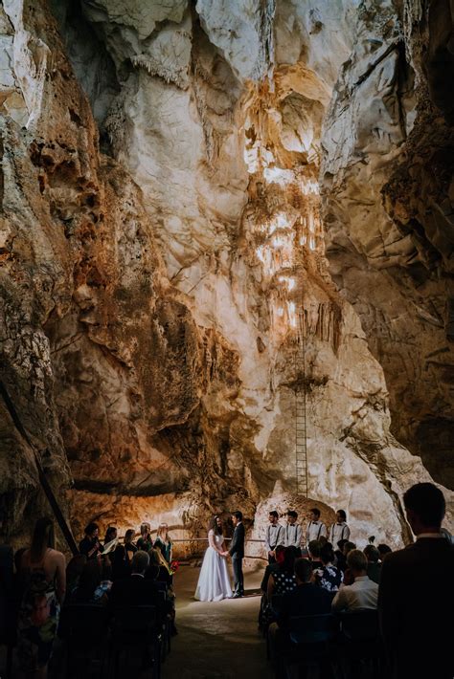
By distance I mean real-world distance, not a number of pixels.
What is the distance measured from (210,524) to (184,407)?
5.77 meters

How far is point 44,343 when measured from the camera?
9.00 metres

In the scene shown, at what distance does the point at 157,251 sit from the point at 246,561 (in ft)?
27.6

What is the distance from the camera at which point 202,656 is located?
5.27 m

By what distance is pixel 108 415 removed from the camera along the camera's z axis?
13.6 meters

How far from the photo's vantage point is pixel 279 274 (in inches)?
595

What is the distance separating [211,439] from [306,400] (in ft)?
10.3

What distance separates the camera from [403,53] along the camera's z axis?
834cm

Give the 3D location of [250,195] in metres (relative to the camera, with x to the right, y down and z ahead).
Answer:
(0.68, -4.19, 15.46)

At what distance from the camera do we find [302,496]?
1398 cm

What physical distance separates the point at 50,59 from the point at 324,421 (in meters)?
11.1

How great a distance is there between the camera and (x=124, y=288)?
13.5 metres

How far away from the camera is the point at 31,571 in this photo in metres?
3.44

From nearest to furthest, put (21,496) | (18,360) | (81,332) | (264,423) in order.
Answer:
(21,496) < (18,360) < (81,332) < (264,423)

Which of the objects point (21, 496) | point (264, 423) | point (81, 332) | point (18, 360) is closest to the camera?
point (21, 496)

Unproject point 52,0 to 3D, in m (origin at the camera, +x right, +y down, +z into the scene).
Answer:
(-4.87, -9.47, 14.82)

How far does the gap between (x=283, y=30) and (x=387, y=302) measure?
795 centimetres

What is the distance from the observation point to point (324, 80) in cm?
1266

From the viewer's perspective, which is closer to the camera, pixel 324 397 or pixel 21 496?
pixel 21 496

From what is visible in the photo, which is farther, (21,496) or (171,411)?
(171,411)

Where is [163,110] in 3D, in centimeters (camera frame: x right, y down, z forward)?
(-168, -605, 1402)

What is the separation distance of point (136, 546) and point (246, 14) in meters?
12.1

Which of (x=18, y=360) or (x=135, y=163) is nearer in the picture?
(x=18, y=360)
